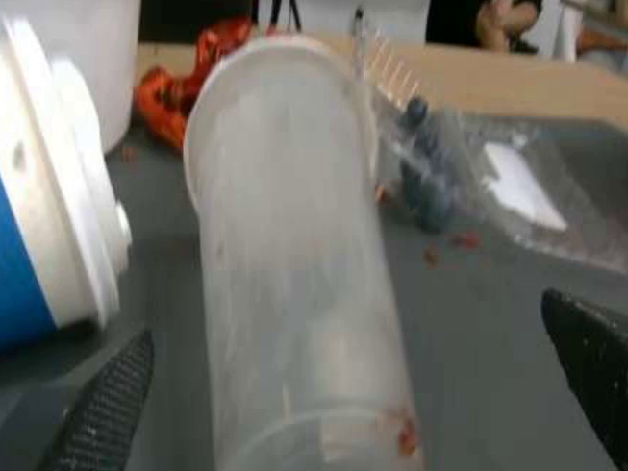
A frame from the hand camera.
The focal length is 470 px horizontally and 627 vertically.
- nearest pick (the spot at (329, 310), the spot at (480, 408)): The spot at (329, 310).
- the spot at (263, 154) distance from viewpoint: 6.6 in.
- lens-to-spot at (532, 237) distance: 12.2 in.
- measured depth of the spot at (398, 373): 4.9 in.
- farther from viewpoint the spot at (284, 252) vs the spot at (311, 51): The spot at (311, 51).
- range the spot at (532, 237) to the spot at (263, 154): 8.5 in.
